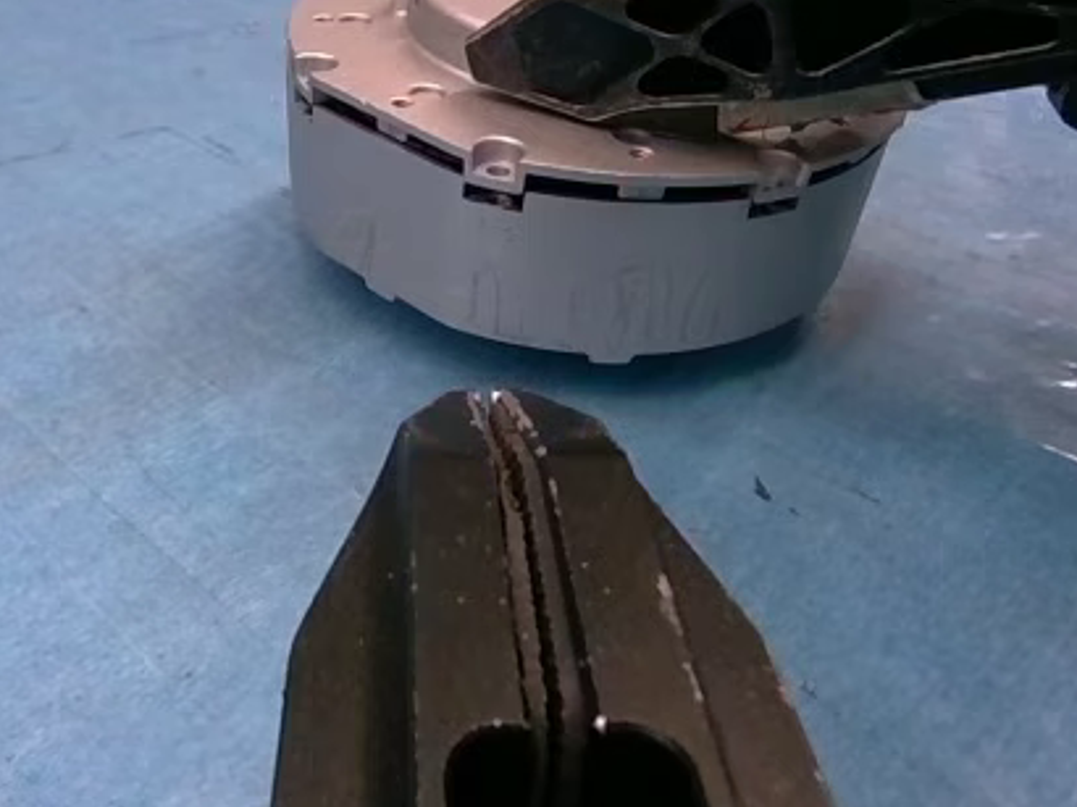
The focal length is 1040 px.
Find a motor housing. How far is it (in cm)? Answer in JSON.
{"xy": [568, 245], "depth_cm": 13.9}
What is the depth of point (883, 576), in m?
0.129
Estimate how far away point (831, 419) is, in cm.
15.4
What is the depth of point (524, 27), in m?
0.134
